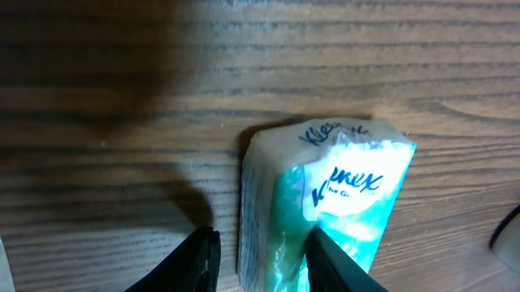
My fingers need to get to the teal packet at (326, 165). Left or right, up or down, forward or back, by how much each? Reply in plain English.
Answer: To get to the teal packet at (326, 165): 0.020 m right, 0.034 m up and 0.006 m back.
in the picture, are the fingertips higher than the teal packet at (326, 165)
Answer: No.
